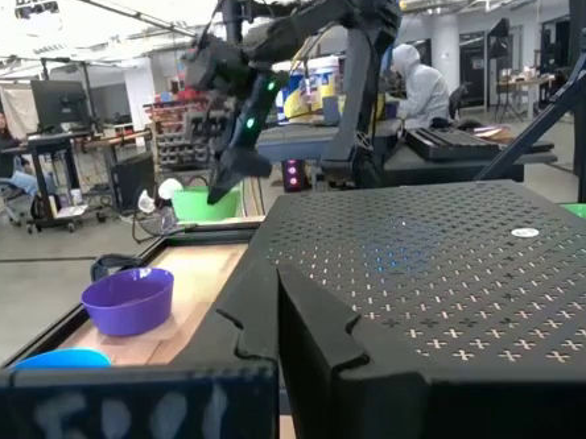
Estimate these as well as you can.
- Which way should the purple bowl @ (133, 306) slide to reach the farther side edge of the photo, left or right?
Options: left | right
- right
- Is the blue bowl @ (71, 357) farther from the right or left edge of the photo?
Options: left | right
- right
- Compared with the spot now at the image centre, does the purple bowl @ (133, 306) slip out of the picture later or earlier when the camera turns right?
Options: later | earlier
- earlier
